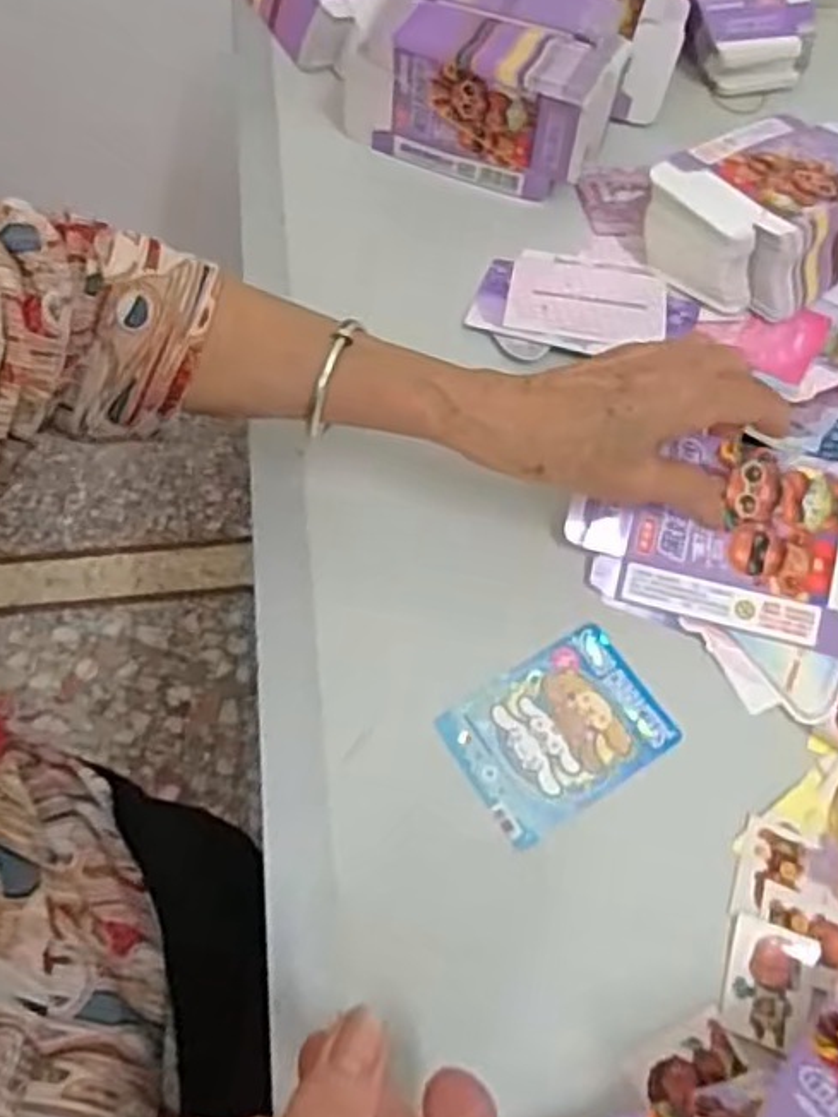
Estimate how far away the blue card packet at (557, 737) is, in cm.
42.3
